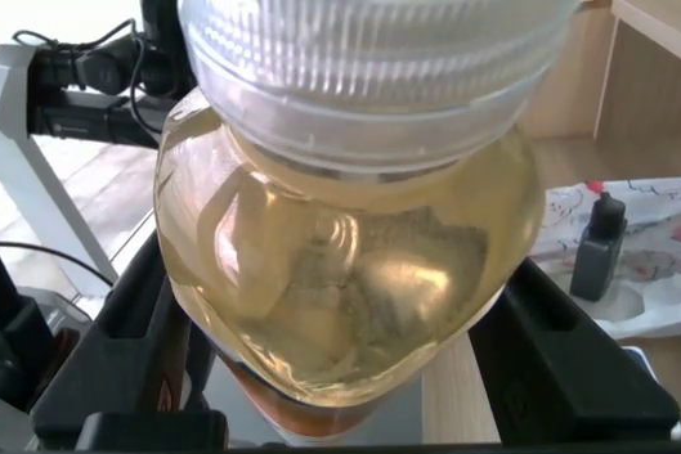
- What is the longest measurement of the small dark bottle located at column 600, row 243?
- 12.9 cm
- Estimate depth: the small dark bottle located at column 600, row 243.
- 48.6 cm
